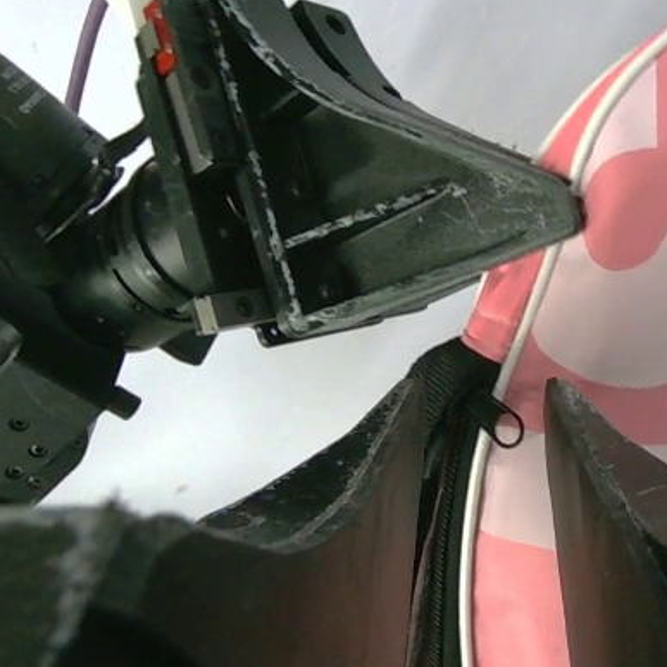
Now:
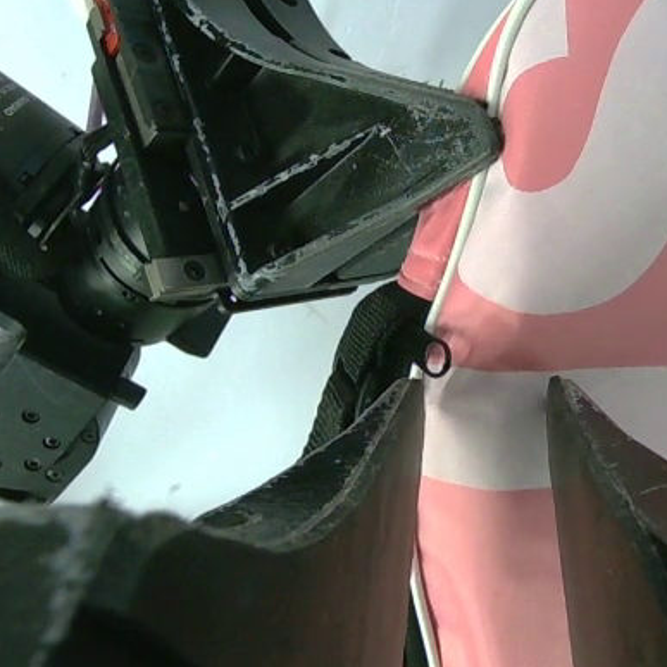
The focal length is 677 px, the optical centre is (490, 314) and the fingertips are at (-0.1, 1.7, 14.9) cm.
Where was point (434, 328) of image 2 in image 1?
[504, 394]
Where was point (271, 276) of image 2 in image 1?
[327, 320]
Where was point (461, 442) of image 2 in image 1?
[525, 503]
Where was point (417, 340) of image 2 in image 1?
[489, 407]
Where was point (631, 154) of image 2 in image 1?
out of view
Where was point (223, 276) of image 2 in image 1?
[270, 312]
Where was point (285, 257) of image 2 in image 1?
[344, 304]
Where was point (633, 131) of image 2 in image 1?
out of view
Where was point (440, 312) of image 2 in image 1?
[511, 378]
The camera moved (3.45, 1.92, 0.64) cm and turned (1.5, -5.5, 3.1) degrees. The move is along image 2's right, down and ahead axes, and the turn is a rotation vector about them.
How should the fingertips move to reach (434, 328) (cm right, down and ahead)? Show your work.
Same point in image 1: (504, 394)
Lens distortion: small
Corrected for the turn = (504, 394) rotated by (-1.5, 5.5, -3.1) degrees = (574, 410)
Shift in x = 574 - 434 = 140 px
Pixels from centre = 574 - 490 = 84 px
Depth = (focal length · move right - pixels from centre · move ahead) / shift = (677 · 3.45 - 84 · 0.64) / 140 = (2335.65 - 53.76) / 140 = 2281.89 / 140 = 16.3 cm
Right of the camera = (x - centre x) · depth / focal length = (434 - 490) · 16.3 / 677 = -1.3 cm
Down from the camera = (y - centre y) · depth / focal length = (328 - 314) · 16.3 / 677 = 0.3 cm
Offset = (right, down, depth) - fingertips = (-1.3, 0.3, 16.3) - (-0.1, 1.7, 14.9) = (-1.2, -1.4, 1.4) cm
Would the fingertips close on that exact spot? no
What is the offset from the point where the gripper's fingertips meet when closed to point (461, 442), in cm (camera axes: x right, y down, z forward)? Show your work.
Same point in image 1: (525, 503)
Lens distortion: small
Corrected for the turn = (525, 503) rotated by (-1.5, 5.5, -3.1) degrees = (602, 520)
Shift in x = 602 - 461 = 141 px
Pixels from centre = 602 - 490 = 112 px
Depth = (focal length · move right - pixels from centre · move ahead) / shift = (677 · 3.45 - 112 · 0.64) / 141 = (2335.65 - 71.68) / 141 = 2263.97 / 141 = 16.1 cm
Right of the camera = (x - centre x) · depth / focal length = (461 - 490) · 16.1 / 677 = -0.7 cm
Down from the camera = (y - centre y) · depth / focal length = (442 - 314) · 16.1 / 677 = 3.0 cm
Offset = (right, down, depth) - fingertips = (-0.7, 3.0, 16.1) - (-0.1, 1.7, 14.9) = (-0.6, 1.3, 1.2) cm
Would the fingertips close on that exact spot? maybe
